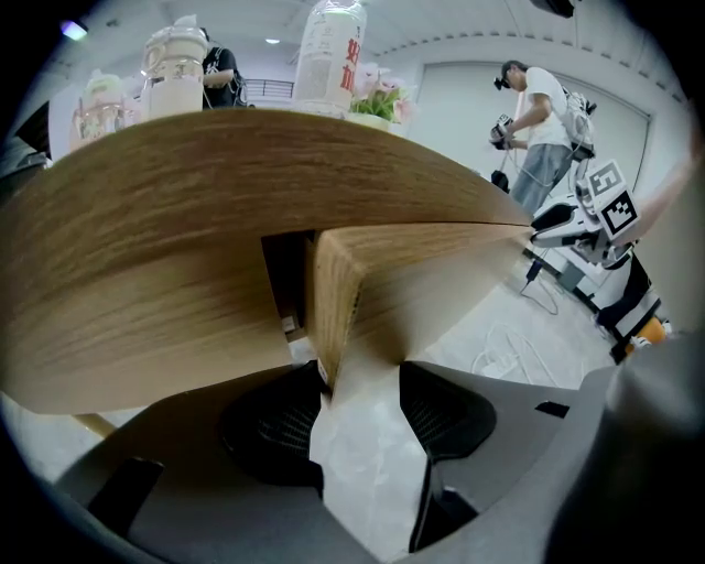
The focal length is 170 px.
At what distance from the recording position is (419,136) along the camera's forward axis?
7.441ft

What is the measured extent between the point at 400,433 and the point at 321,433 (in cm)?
18.3

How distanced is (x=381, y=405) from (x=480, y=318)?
1.897ft

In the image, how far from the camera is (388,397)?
0.38 meters

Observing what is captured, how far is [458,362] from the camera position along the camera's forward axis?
0.47 meters

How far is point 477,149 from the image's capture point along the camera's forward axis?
174.1cm

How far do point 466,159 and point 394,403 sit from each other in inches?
122.97

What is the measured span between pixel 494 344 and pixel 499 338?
59 millimetres

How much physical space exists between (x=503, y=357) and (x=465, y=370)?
0.646 ft

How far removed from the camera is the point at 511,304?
2.440ft

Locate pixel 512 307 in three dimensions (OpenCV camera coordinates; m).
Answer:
(0.866, 0.141, 0.728)

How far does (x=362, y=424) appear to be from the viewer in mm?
318

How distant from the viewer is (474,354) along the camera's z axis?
49.6cm

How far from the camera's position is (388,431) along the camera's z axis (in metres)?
0.31

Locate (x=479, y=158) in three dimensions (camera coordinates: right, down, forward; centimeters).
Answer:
(180.1, -183.6, 178.7)

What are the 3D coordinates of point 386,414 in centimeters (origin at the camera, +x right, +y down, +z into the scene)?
(7.0, 32.0, 34.0)

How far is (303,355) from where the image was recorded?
425 mm
